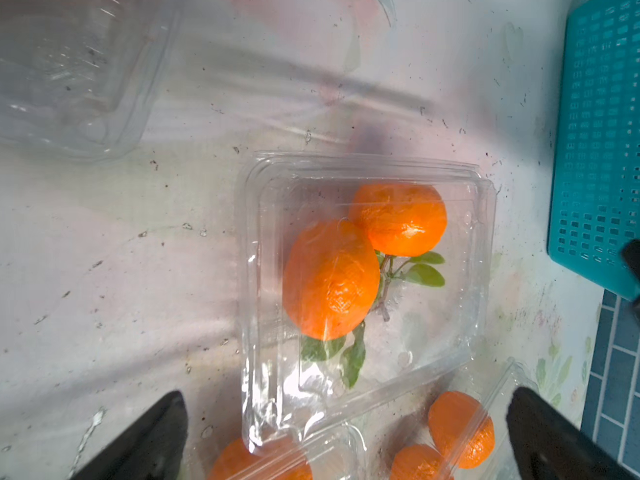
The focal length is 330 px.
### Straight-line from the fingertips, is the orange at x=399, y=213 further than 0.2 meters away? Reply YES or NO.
NO

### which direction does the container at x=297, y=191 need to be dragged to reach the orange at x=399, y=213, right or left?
right

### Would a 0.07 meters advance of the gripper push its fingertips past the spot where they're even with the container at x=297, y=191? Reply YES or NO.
NO

